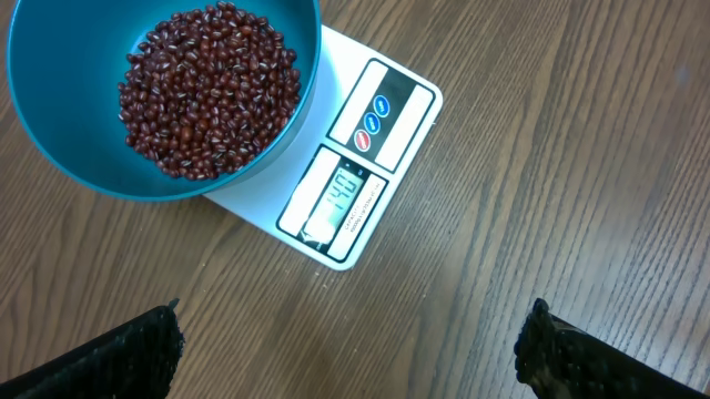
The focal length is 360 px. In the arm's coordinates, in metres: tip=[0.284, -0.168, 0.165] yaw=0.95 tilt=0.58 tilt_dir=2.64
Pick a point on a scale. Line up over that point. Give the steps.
Scale: at (314, 198)
Spot straight below the gripper: (373, 274)
Error right in the picture ≈ -0.041 m
Error up in the picture ≈ 0.053 m
Picture right, in the arm's axes = (cos(yaw), sin(yaw)) = (cos(0.95), sin(0.95)) = (0.582, 0.813)
Picture up, in the arm's axes = (-sin(yaw), cos(yaw)) = (-0.813, 0.582)
Move = error right * picture right + error up * picture up = -0.041 * (0.582, 0.813) + 0.053 * (-0.813, 0.582) = (-0.067, -0.002) m
New position = tip + move = (0.284, -0.168) + (-0.067, -0.002) = (0.217, -0.170) m
Length of the move = sqrt((-0.067)^2 + (-0.002)^2) = 0.067 m
Lined up to begin with (within 0.02 m)? 0.067 >= 0.02, so no
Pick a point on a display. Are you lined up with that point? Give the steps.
Display: at (344, 187)
Spot straight below the gripper: (373, 274)
Error right in the picture ≈ -0.019 m
Error up in the picture ≈ 0.061 m
Picture right, in the arm's axes = (cos(yaw), sin(yaw)) = (cos(0.95), sin(0.95)) = (0.582, 0.813)
Picture up, in the arm's axes = (-sin(yaw), cos(yaw)) = (-0.813, 0.582)
Move = error right * picture right + error up * picture up = -0.019 * (0.582, 0.813) + 0.061 * (-0.813, 0.582) = (-0.061, 0.020) m
New position = tip + move = (0.284, -0.168) + (-0.061, 0.020) = (0.223, -0.148) m
Length of the move = sqrt((-0.061)^2 + 0.020^2) = 0.064 m
Lined up (within 0.02 m)? 0.064 >= 0.02, so no
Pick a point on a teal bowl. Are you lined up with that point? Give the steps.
Teal bowl: at (72, 38)
Spot straight below the gripper: (373, 274)
Error right in the picture ≈ -0.177 m
Error up in the picture ≈ 0.143 m
Picture right, in the arm's axes = (cos(yaw), sin(yaw)) = (cos(0.95), sin(0.95)) = (0.582, 0.813)
Picture up, in the arm's axes = (-sin(yaw), cos(yaw)) = (-0.813, 0.582)
Move = error right * picture right + error up * picture up = -0.177 * (0.582, 0.813) + 0.143 * (-0.813, 0.582) = (-0.219, -0.061) m
New position = tip + move = (0.284, -0.168) + (-0.219, -0.061) = (0.065, -0.229) m
Length of the move = sqrt((-0.219)^2 + (-0.061)^2) = 0.227 m
Lined up (within 0.02 m)? 0.227 >= 0.02, so no
